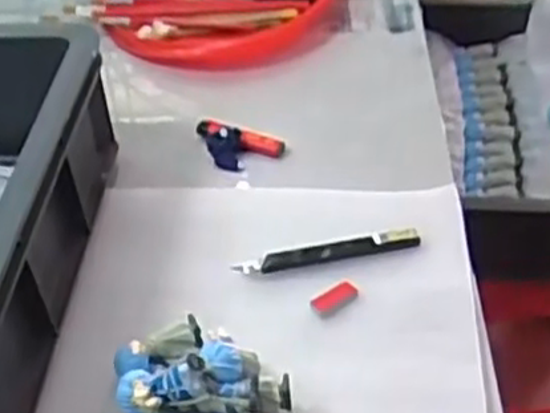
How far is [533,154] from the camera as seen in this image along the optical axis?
1.01m

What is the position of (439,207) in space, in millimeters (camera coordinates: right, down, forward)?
(124, 2, 689)

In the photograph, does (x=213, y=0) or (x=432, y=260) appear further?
(x=213, y=0)

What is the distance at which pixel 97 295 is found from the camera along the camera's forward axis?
64.5 cm

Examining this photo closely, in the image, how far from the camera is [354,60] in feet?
2.92

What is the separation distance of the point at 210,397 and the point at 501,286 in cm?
62.2

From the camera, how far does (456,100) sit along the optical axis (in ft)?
3.60

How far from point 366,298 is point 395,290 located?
2.3 centimetres

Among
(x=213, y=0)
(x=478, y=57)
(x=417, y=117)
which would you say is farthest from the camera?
(x=478, y=57)

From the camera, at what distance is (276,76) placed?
0.87m

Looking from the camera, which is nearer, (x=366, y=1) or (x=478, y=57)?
(x=366, y=1)

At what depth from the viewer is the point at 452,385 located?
0.59 metres

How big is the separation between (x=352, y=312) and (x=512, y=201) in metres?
0.37

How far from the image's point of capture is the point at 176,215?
0.70 meters

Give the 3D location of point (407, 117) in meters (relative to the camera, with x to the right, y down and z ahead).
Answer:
(0.121, -0.081, 0.845)

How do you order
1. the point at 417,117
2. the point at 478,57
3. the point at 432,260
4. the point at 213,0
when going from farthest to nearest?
1. the point at 478,57
2. the point at 213,0
3. the point at 417,117
4. the point at 432,260

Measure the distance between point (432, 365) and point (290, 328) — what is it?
3.94 inches

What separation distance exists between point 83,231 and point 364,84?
33.7 centimetres

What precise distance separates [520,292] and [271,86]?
0.41 meters

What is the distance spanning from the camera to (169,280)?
2.155ft

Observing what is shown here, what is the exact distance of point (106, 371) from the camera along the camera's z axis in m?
0.61

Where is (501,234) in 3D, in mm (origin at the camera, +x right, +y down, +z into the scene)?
(229, 30, 923)

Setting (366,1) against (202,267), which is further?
(366,1)
